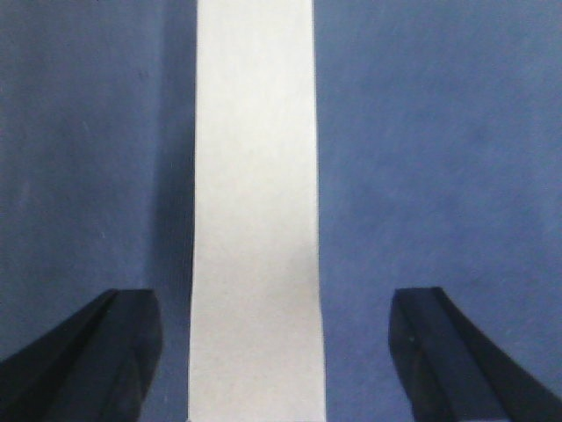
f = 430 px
What's the camera's distance to the spot at pixel 322,61?
Answer: 38.9 centimetres.
Work out how far the spot at pixel 128,406 is from the camera's viewpoint.
Answer: 8.6 centimetres.
what is distance of the spot at pixel 301,288 to the camera
Answer: 14.8 centimetres.
depth of the spot at pixel 246,327
Answer: 14.4 centimetres.
Estimate depth: the spot at pixel 385,334.
Answer: 33.4 centimetres.
